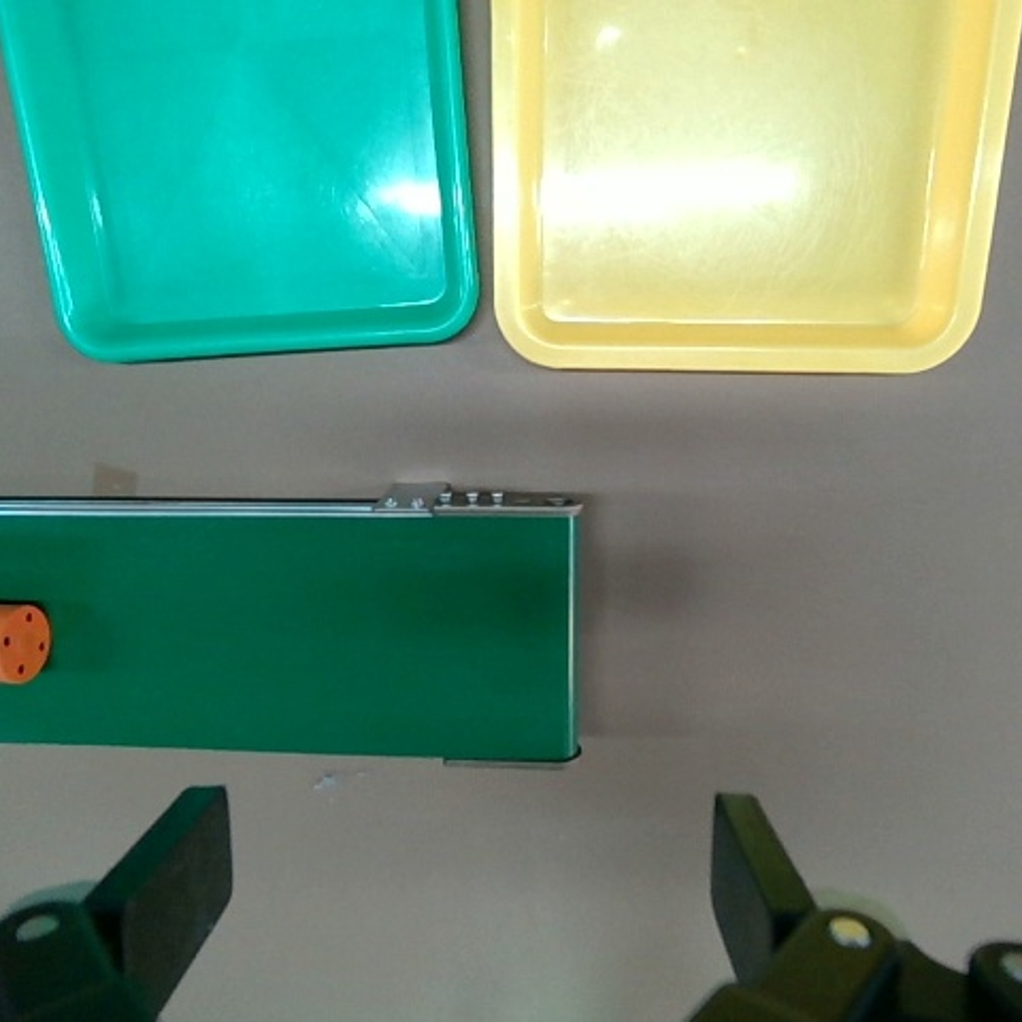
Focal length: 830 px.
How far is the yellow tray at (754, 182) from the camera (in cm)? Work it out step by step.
True span ≈ 26.5 cm
Edges: (495, 187), (997, 187)
Span in pixels = 997 − 495 = 502 px
Depth = focal length × true span / span in pixels = 830 × 26.5 / 502 = 43.8 cm
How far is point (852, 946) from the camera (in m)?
0.101
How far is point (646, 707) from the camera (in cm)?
54.9
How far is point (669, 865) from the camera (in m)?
0.580
